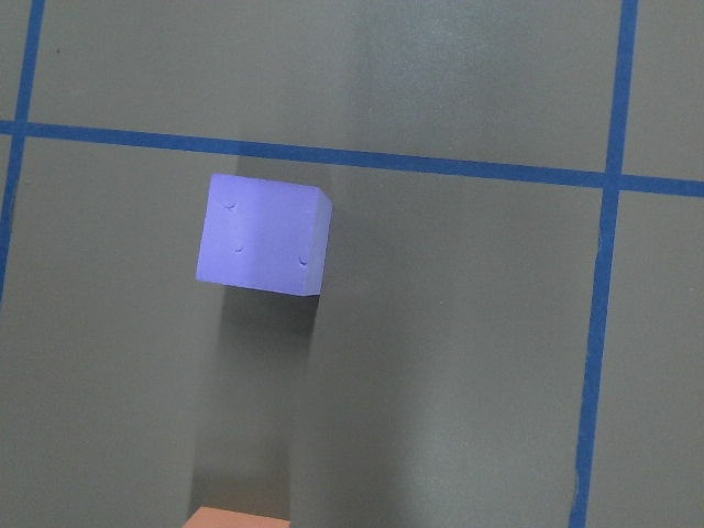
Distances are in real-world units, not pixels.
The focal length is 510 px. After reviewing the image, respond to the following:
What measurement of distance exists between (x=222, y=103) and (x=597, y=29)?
0.828 ft

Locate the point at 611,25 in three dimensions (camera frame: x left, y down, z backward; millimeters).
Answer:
(-168, -153, -328)

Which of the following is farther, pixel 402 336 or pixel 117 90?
pixel 117 90

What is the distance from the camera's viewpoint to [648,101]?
1.062 feet

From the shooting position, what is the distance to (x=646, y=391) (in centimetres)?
31.6

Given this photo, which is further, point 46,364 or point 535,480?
point 46,364

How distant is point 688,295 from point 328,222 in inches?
9.09

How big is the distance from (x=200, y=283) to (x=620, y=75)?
1.008 feet

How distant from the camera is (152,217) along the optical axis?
1.143 feet

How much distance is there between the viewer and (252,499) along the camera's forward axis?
1.097ft

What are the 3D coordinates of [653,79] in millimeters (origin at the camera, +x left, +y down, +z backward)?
(-193, -117, -324)

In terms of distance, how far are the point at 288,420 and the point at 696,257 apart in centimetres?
28.0

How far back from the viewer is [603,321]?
1.051 ft

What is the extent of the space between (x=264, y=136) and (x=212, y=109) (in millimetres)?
41

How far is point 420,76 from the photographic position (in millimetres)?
337

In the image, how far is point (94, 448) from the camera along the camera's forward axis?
1.132ft

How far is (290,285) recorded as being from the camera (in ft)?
0.905

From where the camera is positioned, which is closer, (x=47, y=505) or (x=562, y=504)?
(x=562, y=504)

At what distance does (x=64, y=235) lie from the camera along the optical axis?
35.3cm

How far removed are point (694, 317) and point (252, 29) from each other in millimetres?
344

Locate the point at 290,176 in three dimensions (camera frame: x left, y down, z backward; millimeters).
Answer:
(41, -58, -341)
